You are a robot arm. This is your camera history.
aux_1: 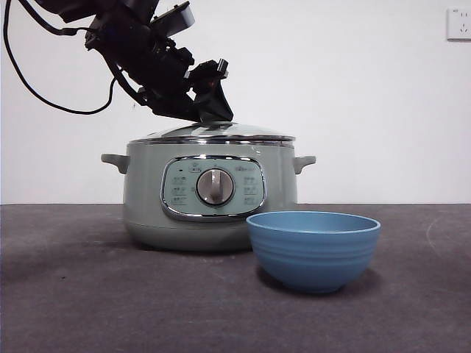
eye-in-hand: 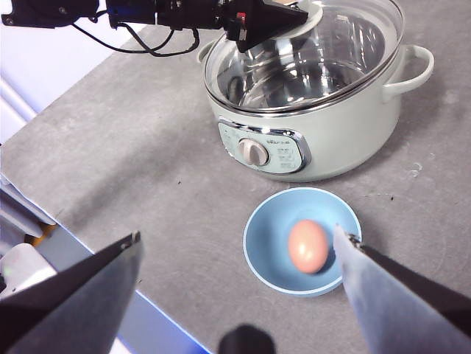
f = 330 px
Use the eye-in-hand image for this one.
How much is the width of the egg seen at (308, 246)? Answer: Approx. 43 millimeters.
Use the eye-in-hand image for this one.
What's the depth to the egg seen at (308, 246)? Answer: Approx. 351 millimeters.
